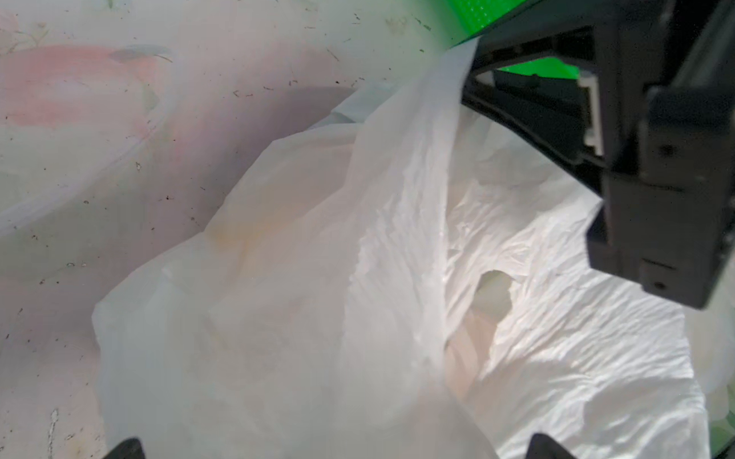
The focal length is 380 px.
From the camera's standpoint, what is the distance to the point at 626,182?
0.094m

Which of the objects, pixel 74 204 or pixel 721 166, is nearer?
pixel 721 166

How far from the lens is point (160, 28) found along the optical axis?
350 mm

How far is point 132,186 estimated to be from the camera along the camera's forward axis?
0.990 feet

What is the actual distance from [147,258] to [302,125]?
0.173 m

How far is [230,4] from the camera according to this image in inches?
14.85

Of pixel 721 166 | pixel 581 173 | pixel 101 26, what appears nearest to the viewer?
pixel 721 166

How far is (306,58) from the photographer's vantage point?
381mm

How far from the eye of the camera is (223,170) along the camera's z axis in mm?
326

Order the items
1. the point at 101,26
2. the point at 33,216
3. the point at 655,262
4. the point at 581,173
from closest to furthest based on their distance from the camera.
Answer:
the point at 655,262 → the point at 581,173 → the point at 33,216 → the point at 101,26

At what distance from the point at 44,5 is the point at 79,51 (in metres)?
0.056

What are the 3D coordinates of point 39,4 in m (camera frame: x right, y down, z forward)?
(-0.301, -0.192, 0.325)

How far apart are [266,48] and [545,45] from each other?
32.4 cm

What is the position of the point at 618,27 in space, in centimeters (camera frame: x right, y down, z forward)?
(5.3, -4.0, 8.7)

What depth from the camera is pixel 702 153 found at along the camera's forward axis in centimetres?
7.7

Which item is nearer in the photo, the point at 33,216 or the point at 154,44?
the point at 33,216

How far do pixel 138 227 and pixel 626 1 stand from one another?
320 mm

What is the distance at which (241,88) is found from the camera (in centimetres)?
35.3

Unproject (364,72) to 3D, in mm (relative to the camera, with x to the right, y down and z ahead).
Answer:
(-5, -149, 395)

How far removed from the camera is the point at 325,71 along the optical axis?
38.2 centimetres

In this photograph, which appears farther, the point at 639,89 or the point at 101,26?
the point at 101,26

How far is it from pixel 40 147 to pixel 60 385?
178 mm

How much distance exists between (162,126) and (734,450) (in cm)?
59.1
